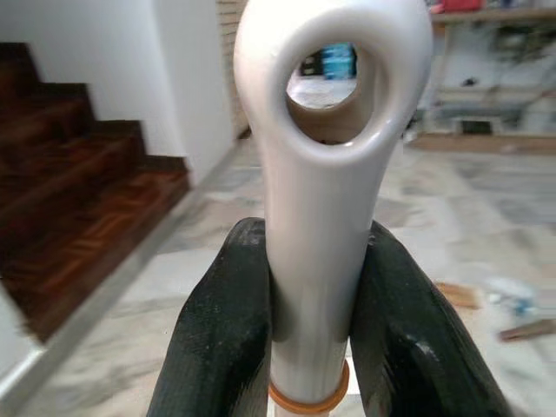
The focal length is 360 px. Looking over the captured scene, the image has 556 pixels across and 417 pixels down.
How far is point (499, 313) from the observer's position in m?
0.992

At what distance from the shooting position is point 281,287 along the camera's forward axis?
0.231ft

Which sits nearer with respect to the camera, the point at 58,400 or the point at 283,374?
the point at 283,374

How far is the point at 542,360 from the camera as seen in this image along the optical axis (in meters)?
0.878

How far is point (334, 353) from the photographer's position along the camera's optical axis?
0.087m

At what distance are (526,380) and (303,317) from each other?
1.040m

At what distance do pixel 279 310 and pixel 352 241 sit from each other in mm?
21

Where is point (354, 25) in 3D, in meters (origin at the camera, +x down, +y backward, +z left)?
(-0.039, -0.077, -0.016)

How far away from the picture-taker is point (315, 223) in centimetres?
6.2

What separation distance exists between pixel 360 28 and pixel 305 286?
0.186 ft

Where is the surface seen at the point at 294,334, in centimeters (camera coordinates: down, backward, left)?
(2.8, -7.7, -0.3)

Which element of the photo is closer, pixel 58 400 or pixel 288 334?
pixel 288 334

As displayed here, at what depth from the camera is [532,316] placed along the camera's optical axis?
962mm

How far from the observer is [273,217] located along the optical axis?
6.6 centimetres

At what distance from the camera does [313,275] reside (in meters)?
0.068

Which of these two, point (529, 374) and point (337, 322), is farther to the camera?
point (529, 374)

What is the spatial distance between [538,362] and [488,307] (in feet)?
0.563

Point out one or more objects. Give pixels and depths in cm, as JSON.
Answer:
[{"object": "broom", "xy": [318, 201], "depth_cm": 6.0}]
